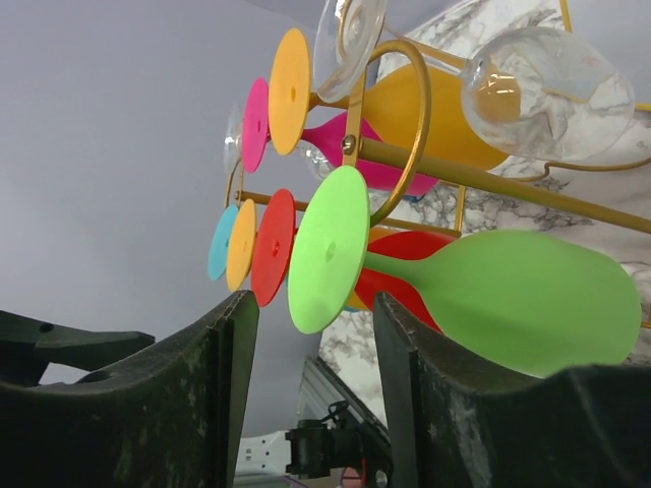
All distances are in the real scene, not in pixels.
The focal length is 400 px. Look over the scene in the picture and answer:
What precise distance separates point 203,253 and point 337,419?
43.3 centimetres

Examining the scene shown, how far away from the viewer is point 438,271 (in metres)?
0.192

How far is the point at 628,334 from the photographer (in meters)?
0.204

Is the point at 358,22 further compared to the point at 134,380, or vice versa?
the point at 358,22

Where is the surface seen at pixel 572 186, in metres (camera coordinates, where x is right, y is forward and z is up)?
(0.267, 0.432, 0.066)

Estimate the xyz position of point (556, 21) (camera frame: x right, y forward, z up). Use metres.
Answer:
(0.280, 0.482, 0.276)

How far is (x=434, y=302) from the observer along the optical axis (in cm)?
19.8

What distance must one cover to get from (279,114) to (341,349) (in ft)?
2.155

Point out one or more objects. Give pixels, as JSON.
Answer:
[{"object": "green wine glass", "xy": [509, 299]}, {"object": "gold wire rack", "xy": [489, 176]}]

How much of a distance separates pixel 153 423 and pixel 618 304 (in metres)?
0.225

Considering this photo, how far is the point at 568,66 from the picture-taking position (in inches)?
8.26

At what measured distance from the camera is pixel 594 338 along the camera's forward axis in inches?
7.83

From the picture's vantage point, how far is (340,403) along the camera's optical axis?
0.771 meters

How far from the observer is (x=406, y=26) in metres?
0.785

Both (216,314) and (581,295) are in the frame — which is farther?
(581,295)

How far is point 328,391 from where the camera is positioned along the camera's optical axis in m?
0.858

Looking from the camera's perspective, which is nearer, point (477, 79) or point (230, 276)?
point (477, 79)

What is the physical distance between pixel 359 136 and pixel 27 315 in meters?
0.814
